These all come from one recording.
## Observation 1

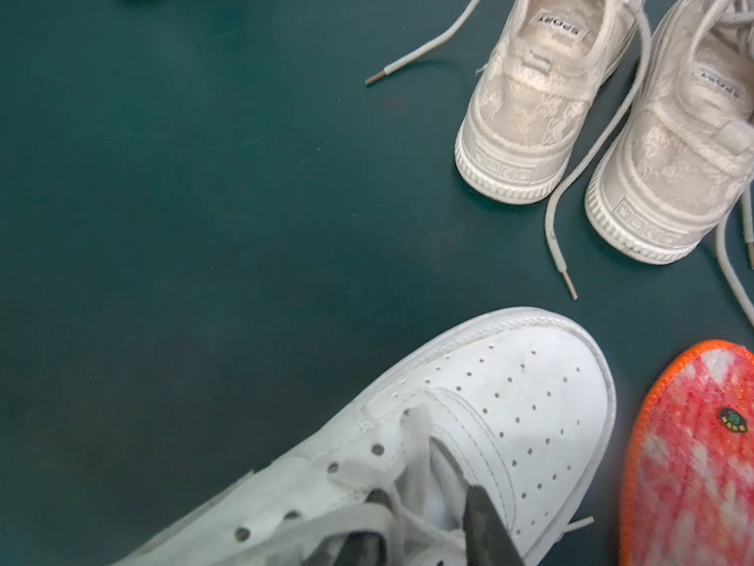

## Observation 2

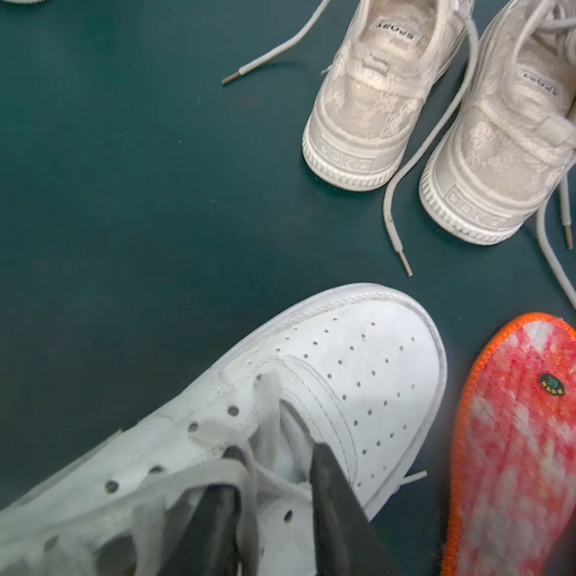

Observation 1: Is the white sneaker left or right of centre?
right

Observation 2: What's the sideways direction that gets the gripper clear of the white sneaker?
left

